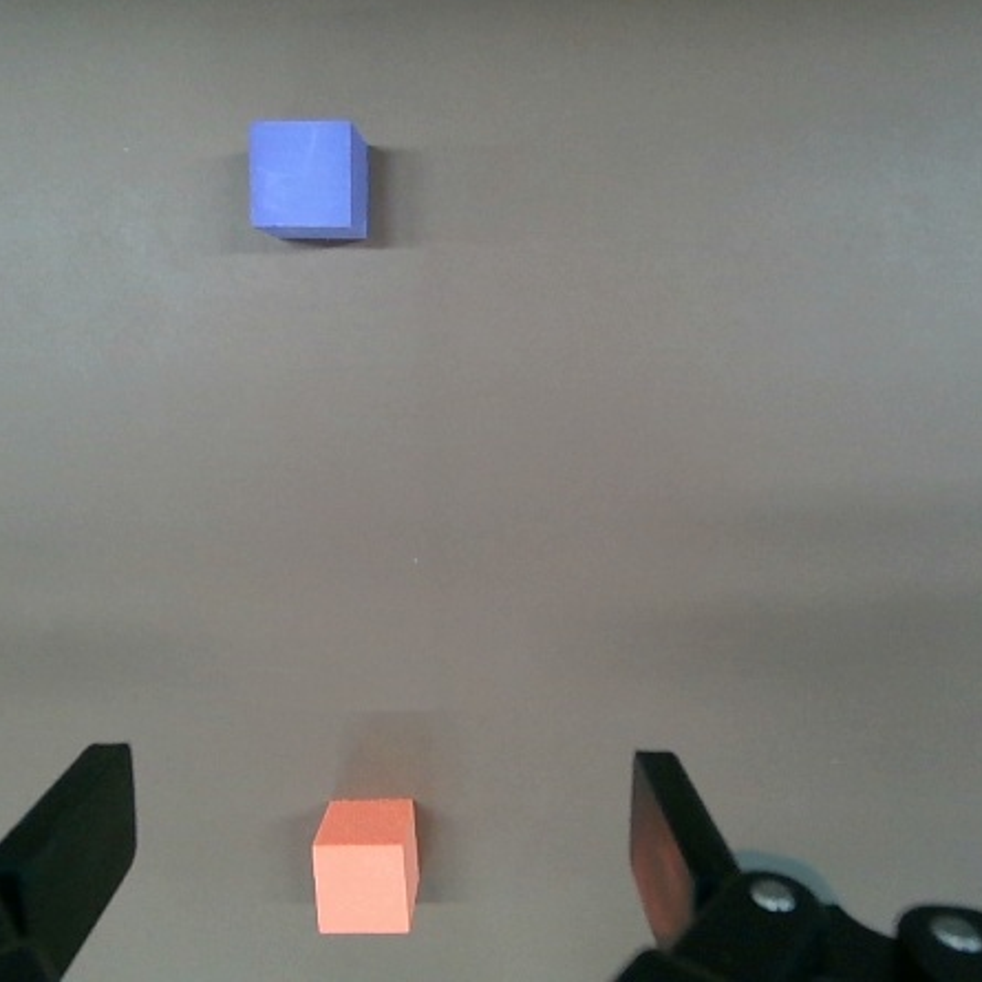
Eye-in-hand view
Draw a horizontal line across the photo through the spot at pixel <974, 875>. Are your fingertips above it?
yes
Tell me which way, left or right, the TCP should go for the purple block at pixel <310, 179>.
left
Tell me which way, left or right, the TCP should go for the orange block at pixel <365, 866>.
left
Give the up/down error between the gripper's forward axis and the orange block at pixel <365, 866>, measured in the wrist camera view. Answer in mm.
253 mm down
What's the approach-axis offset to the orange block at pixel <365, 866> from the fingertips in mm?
367 mm
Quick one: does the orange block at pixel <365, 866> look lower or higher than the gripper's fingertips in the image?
lower
